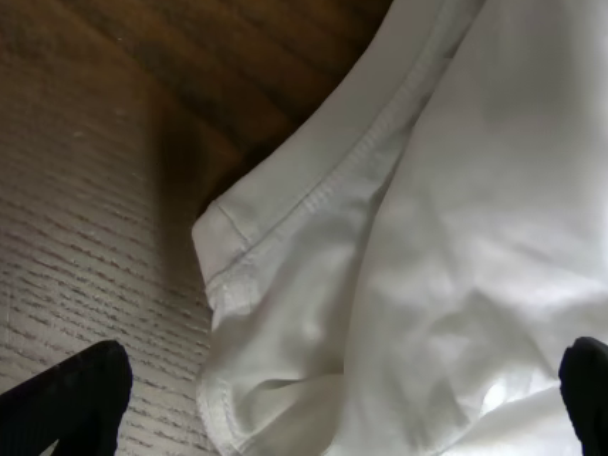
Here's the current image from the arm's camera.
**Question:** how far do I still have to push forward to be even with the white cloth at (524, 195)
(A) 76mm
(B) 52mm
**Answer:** (A)

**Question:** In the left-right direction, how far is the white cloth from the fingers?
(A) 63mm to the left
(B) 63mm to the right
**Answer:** (B)

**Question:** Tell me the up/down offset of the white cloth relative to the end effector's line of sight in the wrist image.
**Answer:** 3mm up

